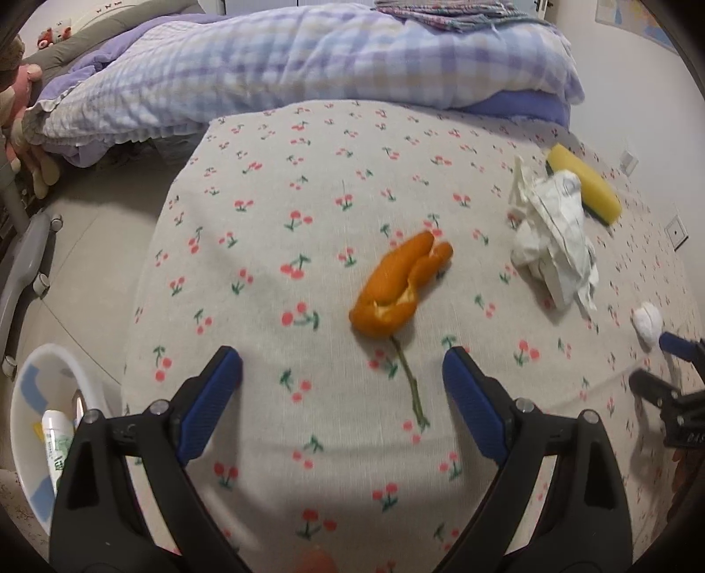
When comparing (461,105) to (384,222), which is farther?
(461,105)

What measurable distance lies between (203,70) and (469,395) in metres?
0.504

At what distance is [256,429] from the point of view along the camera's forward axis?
0.096 meters

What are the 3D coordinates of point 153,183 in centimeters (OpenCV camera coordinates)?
(-59.7, -29.8, 67.2)

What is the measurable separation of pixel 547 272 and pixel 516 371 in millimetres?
58

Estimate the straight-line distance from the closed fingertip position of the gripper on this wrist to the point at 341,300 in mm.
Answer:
24

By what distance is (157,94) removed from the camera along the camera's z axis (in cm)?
32.5

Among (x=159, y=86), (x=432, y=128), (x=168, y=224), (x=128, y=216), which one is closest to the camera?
(x=168, y=224)

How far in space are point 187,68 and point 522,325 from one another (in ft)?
1.787

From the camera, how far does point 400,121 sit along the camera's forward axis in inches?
9.05

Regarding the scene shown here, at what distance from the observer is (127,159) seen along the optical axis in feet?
2.484

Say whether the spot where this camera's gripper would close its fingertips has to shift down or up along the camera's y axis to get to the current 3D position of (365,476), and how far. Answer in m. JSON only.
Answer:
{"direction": "down", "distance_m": 0.043}

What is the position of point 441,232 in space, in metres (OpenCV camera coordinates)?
(0.060, -0.027, 0.153)

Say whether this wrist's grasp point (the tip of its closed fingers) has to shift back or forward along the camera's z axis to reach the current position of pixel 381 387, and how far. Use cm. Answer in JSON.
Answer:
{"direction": "back", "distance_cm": 2.5}

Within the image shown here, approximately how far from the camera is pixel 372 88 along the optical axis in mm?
251

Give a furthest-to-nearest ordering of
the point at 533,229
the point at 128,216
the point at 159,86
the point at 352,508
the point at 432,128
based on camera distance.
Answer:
the point at 128,216 → the point at 159,86 → the point at 432,128 → the point at 533,229 → the point at 352,508

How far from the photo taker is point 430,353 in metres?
0.115

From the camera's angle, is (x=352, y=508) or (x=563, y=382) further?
(x=563, y=382)

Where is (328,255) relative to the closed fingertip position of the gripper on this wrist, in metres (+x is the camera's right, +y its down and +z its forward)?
(-0.007, -0.046, 0.012)

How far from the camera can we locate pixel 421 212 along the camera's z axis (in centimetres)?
16.2

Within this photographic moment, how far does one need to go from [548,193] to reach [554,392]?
0.111m

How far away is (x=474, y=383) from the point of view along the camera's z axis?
0.081m

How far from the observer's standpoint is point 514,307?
12.8 cm

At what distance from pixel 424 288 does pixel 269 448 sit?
104 millimetres

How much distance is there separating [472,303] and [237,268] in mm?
126

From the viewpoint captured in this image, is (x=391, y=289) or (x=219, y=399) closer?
(x=219, y=399)

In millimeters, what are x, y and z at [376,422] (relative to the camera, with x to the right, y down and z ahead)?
(14, 58, 97)
